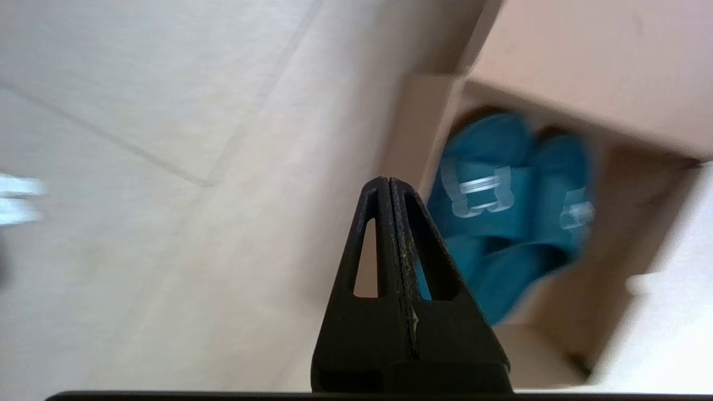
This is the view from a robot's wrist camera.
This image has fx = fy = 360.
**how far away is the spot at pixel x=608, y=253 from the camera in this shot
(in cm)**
about 47.0 cm

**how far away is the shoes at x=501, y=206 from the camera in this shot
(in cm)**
about 39.8 cm

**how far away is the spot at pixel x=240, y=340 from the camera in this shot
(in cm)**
about 45.4 cm

